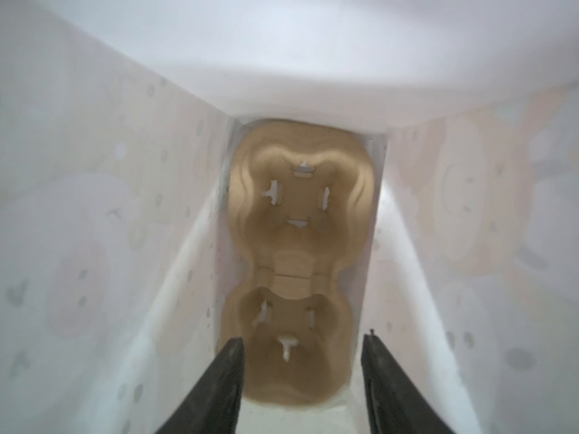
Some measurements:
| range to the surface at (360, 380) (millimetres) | 213 |
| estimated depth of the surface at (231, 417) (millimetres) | 84 |
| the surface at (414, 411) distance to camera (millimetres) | 60 |
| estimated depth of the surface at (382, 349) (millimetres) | 82 |
